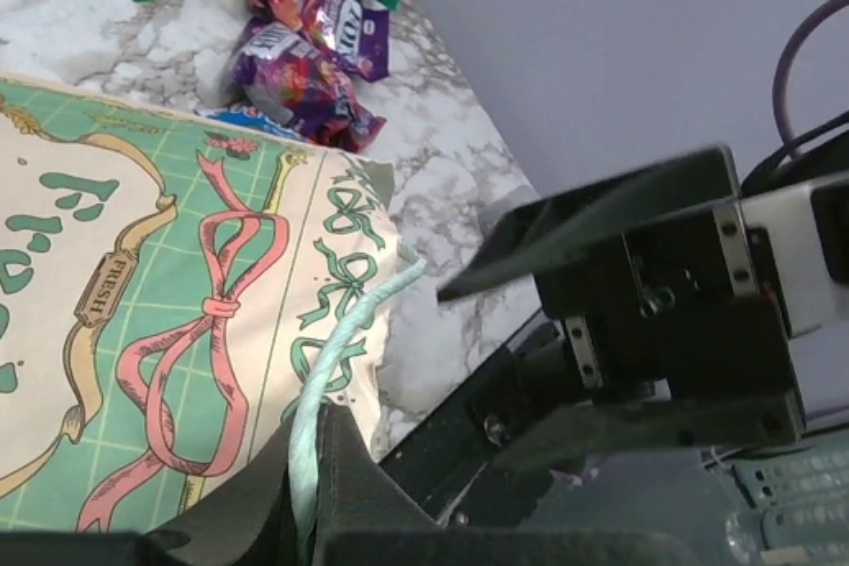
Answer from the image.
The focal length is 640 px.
I want a half-size crop that excludes the purple packet @ 286,76. Which half do I discard, left or right?
left

From which side should air be blown at the purple packet @ 286,76 to move it away from the photo's middle, right or left?
right

